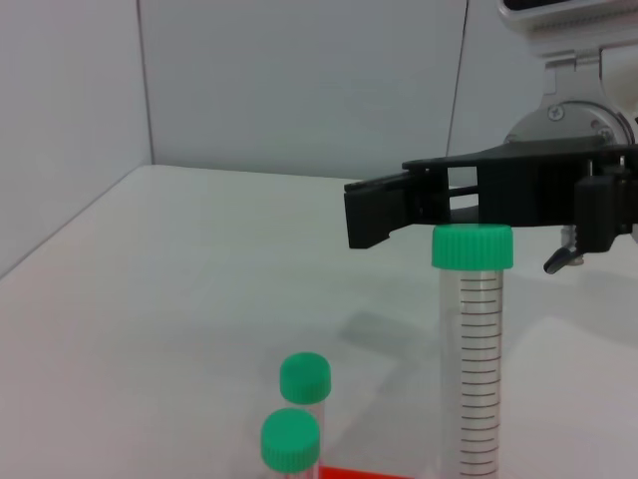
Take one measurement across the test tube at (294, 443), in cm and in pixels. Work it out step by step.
Physical span ≈ 2.0 cm
Edges: (261, 443), (319, 443)
Span in pixels = 319 - 261 = 58 px
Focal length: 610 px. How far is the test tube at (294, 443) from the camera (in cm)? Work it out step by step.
Distance from the camera = focal length × physical span / span in pixels = 610 × 2.0 / 58 = 21.0 cm
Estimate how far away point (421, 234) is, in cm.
63.4
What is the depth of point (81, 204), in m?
0.635
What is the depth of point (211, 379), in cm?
41.5
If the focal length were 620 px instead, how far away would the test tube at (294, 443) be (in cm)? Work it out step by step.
Distance from the camera = focal length × physical span / span in pixels = 620 × 2.0 / 58 = 21.4 cm
